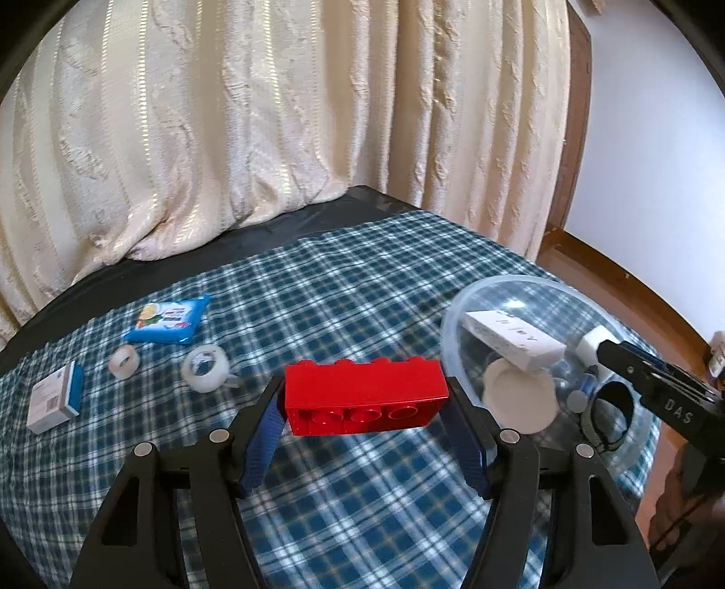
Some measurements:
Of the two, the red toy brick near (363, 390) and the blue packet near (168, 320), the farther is the blue packet.
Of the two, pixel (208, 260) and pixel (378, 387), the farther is pixel (208, 260).
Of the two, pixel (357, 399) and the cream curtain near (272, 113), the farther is the cream curtain near (272, 113).
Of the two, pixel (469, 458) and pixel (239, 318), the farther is pixel (239, 318).
